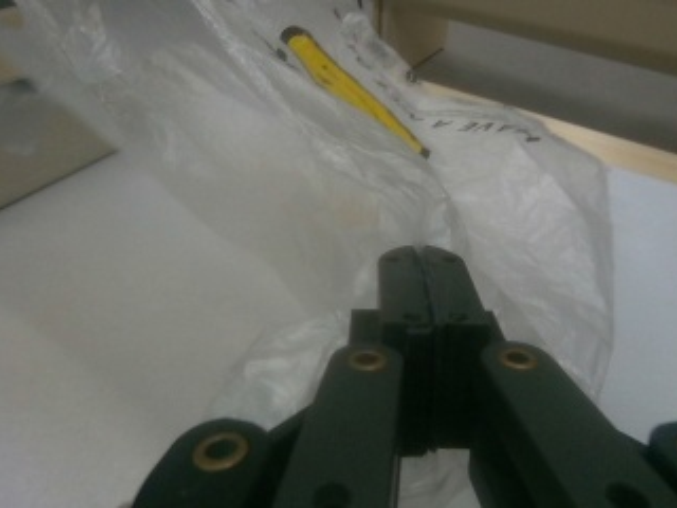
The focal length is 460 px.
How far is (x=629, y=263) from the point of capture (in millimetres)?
324

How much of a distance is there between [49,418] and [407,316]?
252mm

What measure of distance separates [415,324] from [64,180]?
41.1 centimetres

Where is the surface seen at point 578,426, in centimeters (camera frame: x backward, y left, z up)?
(-5.4, -2.9, -2.1)

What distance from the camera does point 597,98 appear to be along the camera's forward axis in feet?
6.13

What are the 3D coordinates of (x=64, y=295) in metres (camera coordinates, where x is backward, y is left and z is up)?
(-0.315, 0.179, -0.027)

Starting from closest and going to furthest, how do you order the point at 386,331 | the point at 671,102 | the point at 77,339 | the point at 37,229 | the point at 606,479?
1. the point at 606,479
2. the point at 386,331
3. the point at 77,339
4. the point at 37,229
5. the point at 671,102

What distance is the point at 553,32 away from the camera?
4.629ft

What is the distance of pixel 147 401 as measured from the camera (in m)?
0.26

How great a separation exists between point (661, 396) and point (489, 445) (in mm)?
250

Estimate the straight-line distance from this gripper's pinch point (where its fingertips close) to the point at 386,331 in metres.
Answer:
0.03

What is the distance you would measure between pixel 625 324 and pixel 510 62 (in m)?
2.13

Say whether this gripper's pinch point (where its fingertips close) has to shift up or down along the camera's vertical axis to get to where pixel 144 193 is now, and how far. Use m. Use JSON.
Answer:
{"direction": "up", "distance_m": 0.056}

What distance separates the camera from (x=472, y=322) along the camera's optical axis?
0.251 ft

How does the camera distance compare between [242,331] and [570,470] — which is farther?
[242,331]

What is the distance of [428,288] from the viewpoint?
0.09 metres

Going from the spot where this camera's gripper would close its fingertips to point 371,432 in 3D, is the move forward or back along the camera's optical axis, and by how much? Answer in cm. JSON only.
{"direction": "back", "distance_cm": 5.6}

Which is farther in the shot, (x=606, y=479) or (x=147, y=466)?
(x=147, y=466)

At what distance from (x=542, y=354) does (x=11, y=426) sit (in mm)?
284

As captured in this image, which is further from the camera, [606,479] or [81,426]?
[81,426]

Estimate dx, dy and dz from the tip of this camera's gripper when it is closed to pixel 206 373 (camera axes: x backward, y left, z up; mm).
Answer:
(-156, 92, -61)

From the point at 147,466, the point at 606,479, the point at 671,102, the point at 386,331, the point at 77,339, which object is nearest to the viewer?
the point at 606,479

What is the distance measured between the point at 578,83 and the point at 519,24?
68.8 cm

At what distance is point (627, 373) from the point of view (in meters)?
0.26

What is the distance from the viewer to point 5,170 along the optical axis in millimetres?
369

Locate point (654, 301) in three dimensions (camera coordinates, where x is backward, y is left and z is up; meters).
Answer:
(-0.298, -0.218, -0.033)

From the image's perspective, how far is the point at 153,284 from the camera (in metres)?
0.32
